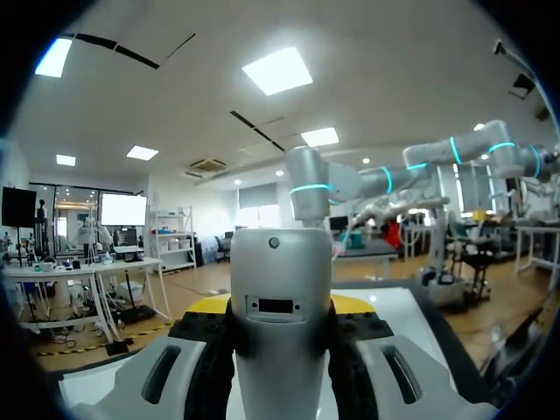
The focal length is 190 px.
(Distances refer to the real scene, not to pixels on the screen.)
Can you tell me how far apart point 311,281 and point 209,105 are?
8.603 feet

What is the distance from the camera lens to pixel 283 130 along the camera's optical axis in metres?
2.94

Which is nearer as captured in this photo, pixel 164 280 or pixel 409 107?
pixel 409 107

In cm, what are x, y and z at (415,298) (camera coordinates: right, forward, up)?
(43.5, 45.9, -27.4)

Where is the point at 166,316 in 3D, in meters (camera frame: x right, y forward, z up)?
(-1.374, 1.612, -1.167)

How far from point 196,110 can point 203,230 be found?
3919 millimetres

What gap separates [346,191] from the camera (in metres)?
0.49

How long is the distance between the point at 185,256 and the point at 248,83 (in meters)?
4.55

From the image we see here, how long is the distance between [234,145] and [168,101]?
1.71 m

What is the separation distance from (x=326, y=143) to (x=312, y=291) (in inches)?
148.61

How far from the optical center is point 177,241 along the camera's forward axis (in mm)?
4165

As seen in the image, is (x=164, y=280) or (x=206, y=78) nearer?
(x=206, y=78)

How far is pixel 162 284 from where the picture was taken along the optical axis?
1.57 meters

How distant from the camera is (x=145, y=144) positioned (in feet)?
8.15

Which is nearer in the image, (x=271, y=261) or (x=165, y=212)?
(x=271, y=261)

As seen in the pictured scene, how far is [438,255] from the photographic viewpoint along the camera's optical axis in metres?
1.59

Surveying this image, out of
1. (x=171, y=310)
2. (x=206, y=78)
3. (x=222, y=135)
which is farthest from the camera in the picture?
(x=222, y=135)

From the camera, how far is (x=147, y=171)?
12.172 ft

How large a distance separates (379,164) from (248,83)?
13.154 feet

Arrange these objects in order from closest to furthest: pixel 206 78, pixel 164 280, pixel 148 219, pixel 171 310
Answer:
pixel 206 78, pixel 171 310, pixel 164 280, pixel 148 219

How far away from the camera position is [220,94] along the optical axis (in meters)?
1.82

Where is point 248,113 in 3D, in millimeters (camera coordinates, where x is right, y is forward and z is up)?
(-509, 2338, 1482)

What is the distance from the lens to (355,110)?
7.601 ft
